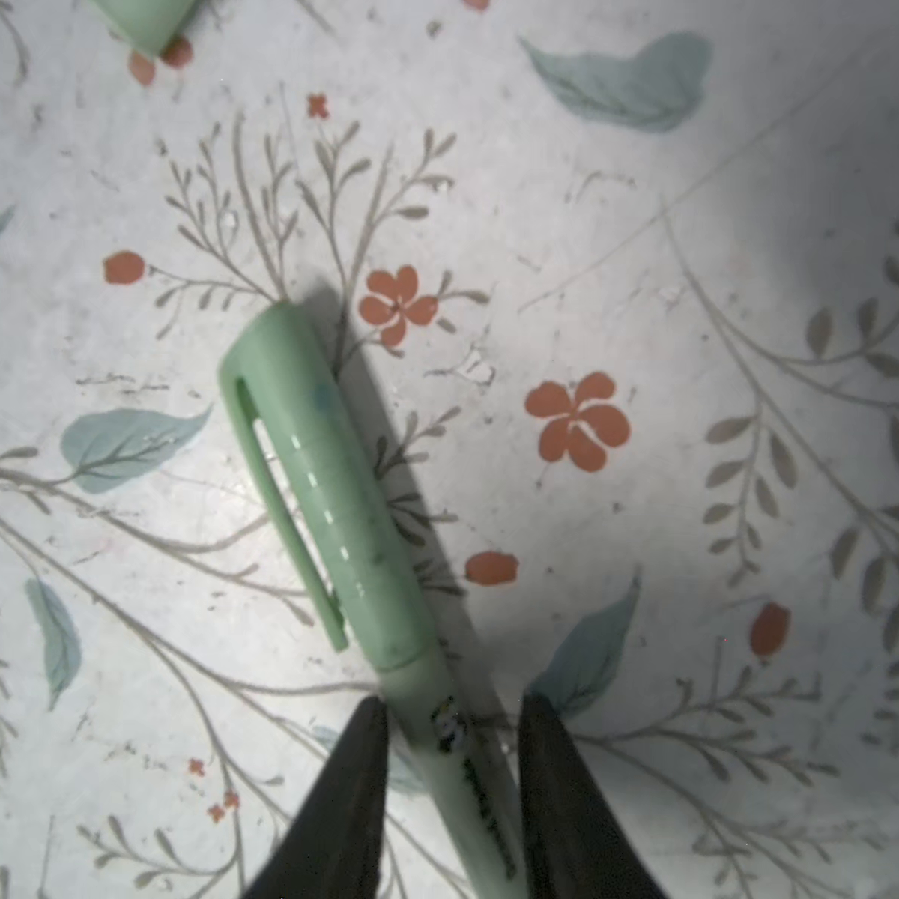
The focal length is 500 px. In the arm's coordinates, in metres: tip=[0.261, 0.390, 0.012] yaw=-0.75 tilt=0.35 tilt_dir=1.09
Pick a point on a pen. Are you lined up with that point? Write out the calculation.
Pen: at (280, 388)
Where the gripper would land: (462, 728)
Gap right in the picture ≈ -0.028 m
Gap up in the picture ≈ 0.060 m
Picture right, in the arm's axes = (cos(yaw), sin(yaw)) = (cos(-0.75), sin(-0.75)) = (0.732, -0.682)
Picture up, in the arm's axes = (-sin(yaw), cos(yaw)) = (0.682, 0.732)
Move = gap right * picture right + gap up * picture up = -0.028 * (0.732, -0.682) + 0.060 * (0.682, 0.732) = (0.020, 0.063) m
Target = tip + move = (0.261, 0.390) + (0.020, 0.063) = (0.281, 0.453) m
Length of the move = sqrt(0.020^2 + 0.063^2) = 0.066 m
Lined up (within 0.02 m)? 0.066 >= 0.02, so no
